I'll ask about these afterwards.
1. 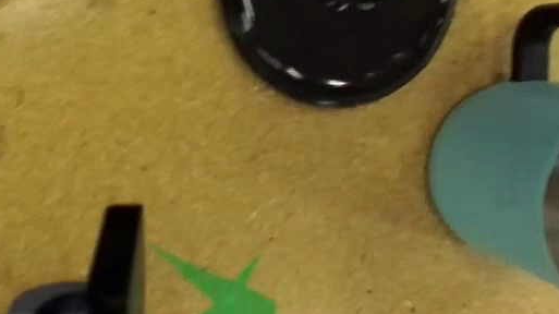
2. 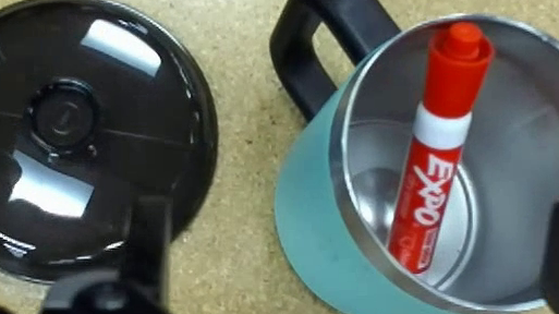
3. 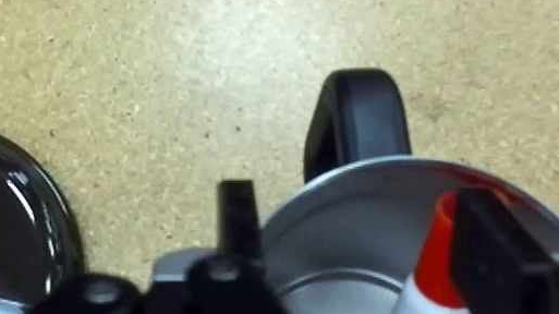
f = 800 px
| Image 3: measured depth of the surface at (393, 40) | 317 mm |
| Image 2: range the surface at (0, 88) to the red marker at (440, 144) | 174 mm |
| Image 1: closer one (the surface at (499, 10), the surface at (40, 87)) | The surface at (40, 87) |
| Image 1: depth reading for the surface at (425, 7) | 397 mm |
